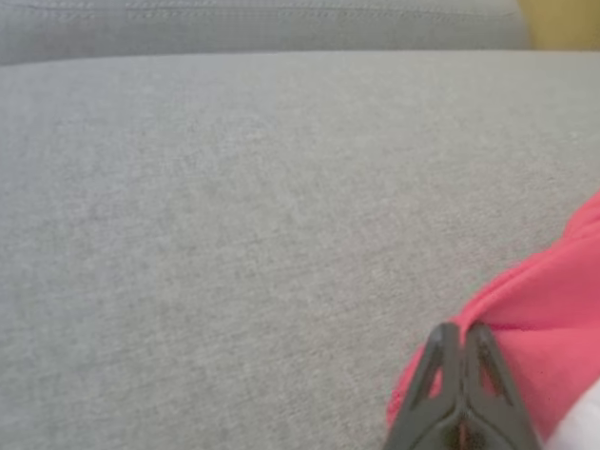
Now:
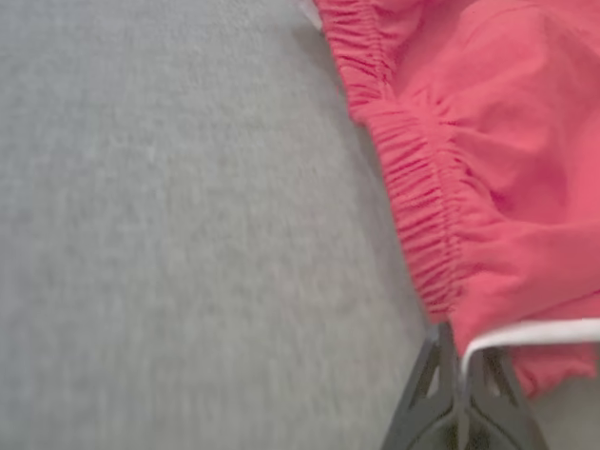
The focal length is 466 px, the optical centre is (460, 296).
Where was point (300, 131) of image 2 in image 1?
[143, 357]
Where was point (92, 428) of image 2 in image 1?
out of view
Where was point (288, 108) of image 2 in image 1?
[129, 327]
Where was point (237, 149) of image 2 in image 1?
[70, 405]
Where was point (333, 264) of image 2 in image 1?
out of view
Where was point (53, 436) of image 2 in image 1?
out of view
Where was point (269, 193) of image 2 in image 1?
out of view
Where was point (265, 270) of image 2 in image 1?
out of view
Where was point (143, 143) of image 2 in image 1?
out of view
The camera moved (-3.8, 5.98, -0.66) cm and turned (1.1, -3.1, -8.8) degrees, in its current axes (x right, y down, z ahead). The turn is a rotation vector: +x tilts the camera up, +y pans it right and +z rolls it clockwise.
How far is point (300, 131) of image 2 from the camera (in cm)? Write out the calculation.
Same point in image 1: (143, 357)
Lens distortion: small
Corrected for the turn = (143, 357) rotated by (-1.1, 3.1, 8.8) degrees = (172, 318)
Shift in y = 318 − 131 = 187 px
Pixels from centre = 318 − 296 = 22 px
Depth = (focal length × move down − pixels from centre × move ahead) / shift = (466 × 5.98 − 22 × (-0.66)) / 187 = (2786.68 − (-14.52)) / 187 = 2801.2 / 187 = 15.0 cm
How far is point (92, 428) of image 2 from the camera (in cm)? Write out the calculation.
Same point in image 1: out of view, so can't triangulate
Estimated depth ≈ 8.7 cm
